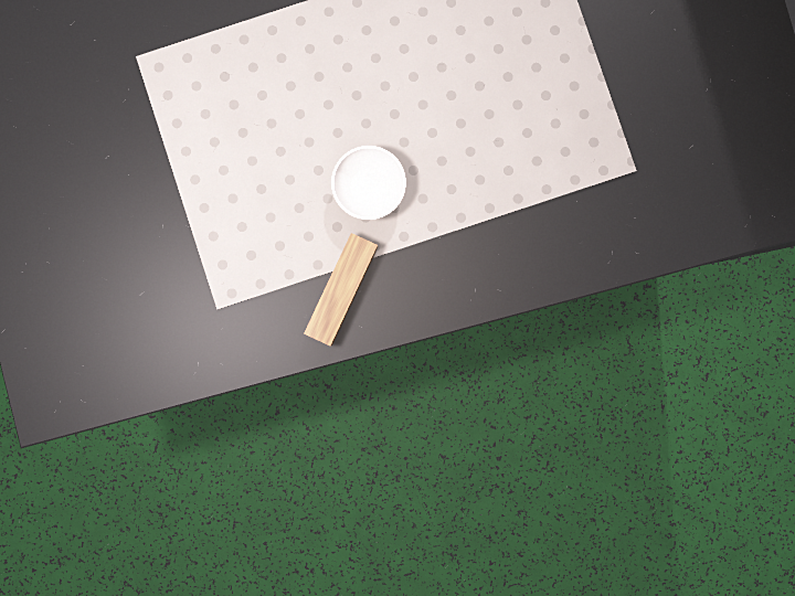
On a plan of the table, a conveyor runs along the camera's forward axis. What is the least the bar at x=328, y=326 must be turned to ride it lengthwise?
30 deg

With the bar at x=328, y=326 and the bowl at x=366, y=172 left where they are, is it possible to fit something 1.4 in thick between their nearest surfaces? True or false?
false

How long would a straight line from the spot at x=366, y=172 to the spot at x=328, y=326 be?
7.1 in

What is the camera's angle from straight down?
2 deg

